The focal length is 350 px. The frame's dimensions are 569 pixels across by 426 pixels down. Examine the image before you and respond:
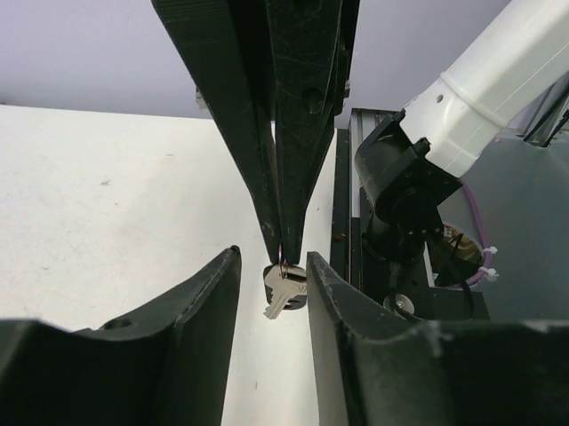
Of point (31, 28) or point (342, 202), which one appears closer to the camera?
point (342, 202)

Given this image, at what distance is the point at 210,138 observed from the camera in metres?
0.557

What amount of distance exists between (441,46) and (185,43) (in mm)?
530

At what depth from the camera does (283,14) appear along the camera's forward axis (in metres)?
0.101

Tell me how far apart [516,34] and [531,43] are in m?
0.011

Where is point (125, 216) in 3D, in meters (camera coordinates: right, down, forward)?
(-0.198, -0.001, 0.440)

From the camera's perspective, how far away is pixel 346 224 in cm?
43.3

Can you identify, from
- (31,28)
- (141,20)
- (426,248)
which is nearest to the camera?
(426,248)

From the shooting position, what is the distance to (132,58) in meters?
0.592

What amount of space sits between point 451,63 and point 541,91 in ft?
1.084

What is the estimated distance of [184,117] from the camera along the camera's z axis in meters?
0.655

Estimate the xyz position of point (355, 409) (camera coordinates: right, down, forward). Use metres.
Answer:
(0.013, 0.034, 0.061)

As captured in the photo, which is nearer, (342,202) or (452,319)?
(452,319)

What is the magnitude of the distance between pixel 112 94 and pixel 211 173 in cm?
31.1

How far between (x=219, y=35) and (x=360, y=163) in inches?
9.38

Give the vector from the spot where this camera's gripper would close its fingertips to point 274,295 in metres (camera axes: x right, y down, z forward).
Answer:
(0.001, 0.019, 0.014)

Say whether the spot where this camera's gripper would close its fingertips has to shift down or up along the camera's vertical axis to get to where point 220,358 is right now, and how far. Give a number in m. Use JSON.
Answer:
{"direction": "down", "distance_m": 0.029}

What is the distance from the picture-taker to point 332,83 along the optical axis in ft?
0.409

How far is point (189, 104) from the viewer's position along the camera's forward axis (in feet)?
2.082

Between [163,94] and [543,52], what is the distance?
57.2cm

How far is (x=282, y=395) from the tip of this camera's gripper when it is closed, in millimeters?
200

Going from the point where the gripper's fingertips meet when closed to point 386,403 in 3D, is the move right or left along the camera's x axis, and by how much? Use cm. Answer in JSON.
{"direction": "right", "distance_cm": 1.9}

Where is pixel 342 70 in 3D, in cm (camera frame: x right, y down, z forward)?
(2.6, -6.4, 15.2)

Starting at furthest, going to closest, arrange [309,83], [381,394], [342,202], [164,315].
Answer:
1. [342,202]
2. [309,83]
3. [164,315]
4. [381,394]

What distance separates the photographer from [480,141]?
0.267 meters

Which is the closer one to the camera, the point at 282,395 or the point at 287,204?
the point at 287,204

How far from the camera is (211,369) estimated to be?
0.327 ft
